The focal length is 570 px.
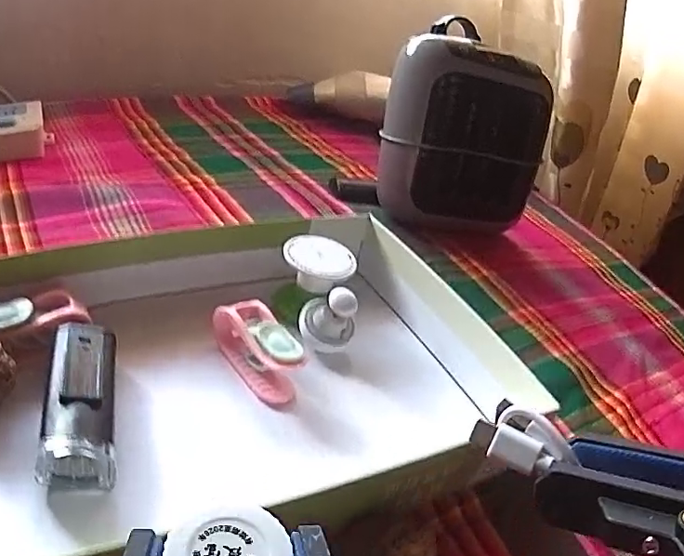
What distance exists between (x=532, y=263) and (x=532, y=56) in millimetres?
324

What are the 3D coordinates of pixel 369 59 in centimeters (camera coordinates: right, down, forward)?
(4.4, -27.3, 68.4)

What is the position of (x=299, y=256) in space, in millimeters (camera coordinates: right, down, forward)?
(-19, -10, 264)

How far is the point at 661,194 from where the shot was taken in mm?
897

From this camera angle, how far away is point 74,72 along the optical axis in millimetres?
514

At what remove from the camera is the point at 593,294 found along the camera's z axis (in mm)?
402

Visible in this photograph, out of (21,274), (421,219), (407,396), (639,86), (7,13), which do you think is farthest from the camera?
(639,86)

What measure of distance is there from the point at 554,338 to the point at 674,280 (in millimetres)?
866

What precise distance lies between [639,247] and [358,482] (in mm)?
978

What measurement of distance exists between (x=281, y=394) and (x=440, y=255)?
18.5 cm

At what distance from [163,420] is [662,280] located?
1086 millimetres

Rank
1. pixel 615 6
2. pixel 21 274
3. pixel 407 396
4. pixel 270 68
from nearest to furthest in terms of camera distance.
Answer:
pixel 21 274, pixel 407 396, pixel 615 6, pixel 270 68

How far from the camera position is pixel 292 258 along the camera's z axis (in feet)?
0.856

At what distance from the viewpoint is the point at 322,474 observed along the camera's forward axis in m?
0.202

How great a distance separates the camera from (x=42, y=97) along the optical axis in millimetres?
506

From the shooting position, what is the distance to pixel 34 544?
14.5 centimetres

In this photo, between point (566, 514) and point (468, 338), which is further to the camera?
point (468, 338)

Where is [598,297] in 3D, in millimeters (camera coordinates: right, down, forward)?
(191, 6, 398)

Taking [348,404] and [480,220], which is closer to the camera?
[348,404]

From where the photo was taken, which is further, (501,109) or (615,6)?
(615,6)

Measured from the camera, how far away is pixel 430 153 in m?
0.364

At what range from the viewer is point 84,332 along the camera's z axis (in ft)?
0.674

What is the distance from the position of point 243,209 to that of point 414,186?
0.366ft
